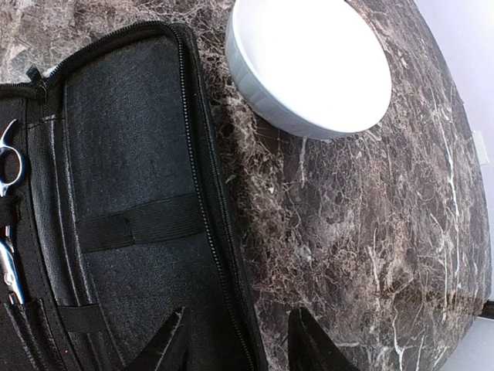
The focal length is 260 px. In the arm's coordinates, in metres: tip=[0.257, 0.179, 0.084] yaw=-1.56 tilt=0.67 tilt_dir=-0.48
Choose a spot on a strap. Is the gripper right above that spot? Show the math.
Strap: pixel (174, 218)
Going straight down, the gripper lands at: (220, 300)
Offset right in the picture ≈ -0.022 m
Offset up in the picture ≈ 0.040 m
Picture right, in the arm's axes = (cos(yaw), sin(yaw)) = (cos(-1.56), sin(-1.56)) = (0.011, -1.000)
Picture up, in the arm's axes = (-sin(yaw), cos(yaw)) = (1.000, 0.011)
Move = offset right · picture right + offset up · picture up = -0.022 · (0.011, -1.000) + 0.040 · (1.000, 0.011) = (0.040, 0.022) m
New position = tip + move = (0.257, 0.179) + (0.040, 0.022) = (0.297, 0.201) m
Distance to move = √(0.040² + 0.022²) = 0.046 m
Lined up (within 0.02 m)? 0.046 ≥ 0.02, so no
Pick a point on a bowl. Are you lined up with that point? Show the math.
Bowl: pixel (309, 67)
Going straight down, the gripper lands at: (220, 300)
Offset right in the picture ≈ 0.043 m
Offset up in the picture ≈ 0.121 m
Picture right, in the arm's axes = (cos(yaw), sin(yaw)) = (cos(-1.56), sin(-1.56)) = (0.011, -1.000)
Picture up, in the arm's axes = (-sin(yaw), cos(yaw)) = (1.000, 0.011)
Move = offset right · picture right + offset up · picture up = 0.043 · (0.011, -1.000) + 0.121 · (1.000, 0.011) = (0.121, -0.042) m
New position = tip + move = (0.257, 0.179) + (0.121, -0.042) = (0.378, 0.137) m
Distance to move = √(0.121² + (-0.042)²) = 0.128 m
Lined up (within 0.02 m)? 0.128 ≥ 0.02, so no
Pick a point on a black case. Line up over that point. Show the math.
Black case: pixel (127, 246)
Going straight down, the gripper lands at: (220, 300)
Offset right in the picture ≈ -0.046 m
Offset up in the picture ≈ 0.024 m
Picture right, in the arm's axes = (cos(yaw), sin(yaw)) = (cos(-1.56), sin(-1.56)) = (0.011, -1.000)
Picture up, in the arm's axes = (-sin(yaw), cos(yaw)) = (1.000, 0.011)
Move = offset right · picture right + offset up · picture up = -0.046 · (0.011, -1.000) + 0.024 · (1.000, 0.011) = (0.023, 0.046) m
New position = tip + move = (0.257, 0.179) + (0.023, 0.046) = (0.280, 0.225) m
Distance to move = √(0.023² + 0.046²) = 0.051 m
Lined up before the move (within 0.02 m)? 0.051 ≥ 0.02, so no
